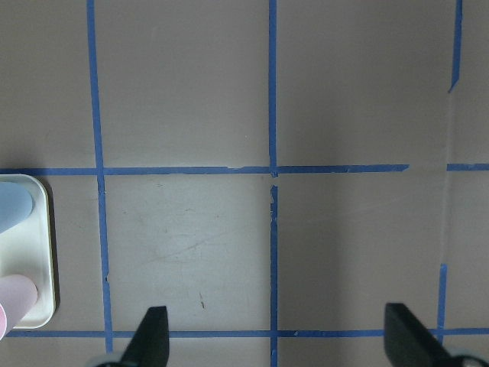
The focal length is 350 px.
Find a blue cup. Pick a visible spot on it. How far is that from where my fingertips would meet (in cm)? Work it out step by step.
Where the fingertips would meet: pixel (274, 312), depth ≈ 16.0 cm
Blue cup: pixel (11, 207), depth ≈ 44.3 cm
Ahead = object depth - fingertip depth = 44.3 - 16.0 = 28.3 cm
Right of the fingertips ≈ -30.7 cm
Down from the fingertips ≈ -2.9 cm
Total distance = sqrt(ahead^2 + right^2 + down^2) = sqrt(28.3^2 + (-30.7)^2 + (-2.9)^2) = 41.9 cm
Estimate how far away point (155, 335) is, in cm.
12.7
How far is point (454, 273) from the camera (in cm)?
50.4
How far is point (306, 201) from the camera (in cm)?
49.5
